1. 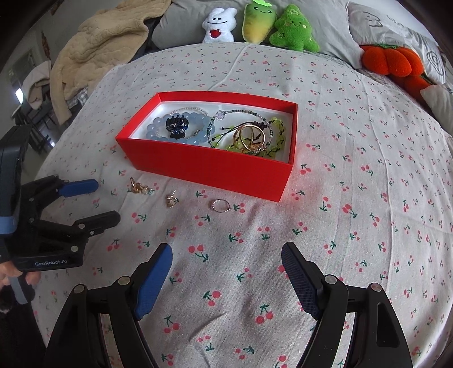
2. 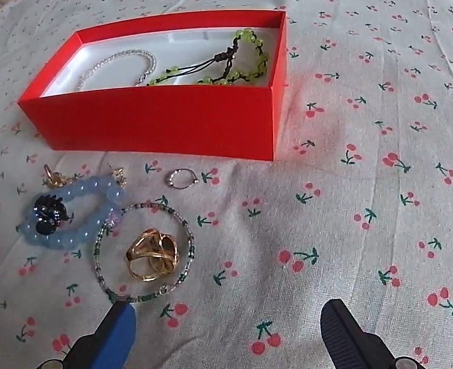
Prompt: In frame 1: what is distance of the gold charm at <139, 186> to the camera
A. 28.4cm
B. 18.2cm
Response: B.

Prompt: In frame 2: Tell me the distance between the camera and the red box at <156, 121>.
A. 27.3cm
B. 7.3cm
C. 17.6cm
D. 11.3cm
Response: C.

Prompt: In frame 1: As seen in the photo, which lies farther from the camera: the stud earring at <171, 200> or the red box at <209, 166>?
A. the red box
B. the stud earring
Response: B.

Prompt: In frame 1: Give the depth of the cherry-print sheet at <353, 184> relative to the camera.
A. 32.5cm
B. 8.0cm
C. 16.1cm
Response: C.

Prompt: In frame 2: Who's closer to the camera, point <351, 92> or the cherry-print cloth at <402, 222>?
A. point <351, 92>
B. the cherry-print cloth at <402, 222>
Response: B.

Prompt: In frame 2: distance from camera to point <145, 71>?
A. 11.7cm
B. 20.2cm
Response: B.

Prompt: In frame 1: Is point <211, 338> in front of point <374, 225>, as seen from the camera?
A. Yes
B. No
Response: A.

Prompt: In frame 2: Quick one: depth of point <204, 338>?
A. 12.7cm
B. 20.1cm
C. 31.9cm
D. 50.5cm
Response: A.

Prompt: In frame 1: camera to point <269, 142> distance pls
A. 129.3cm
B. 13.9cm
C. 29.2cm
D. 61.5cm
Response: B.

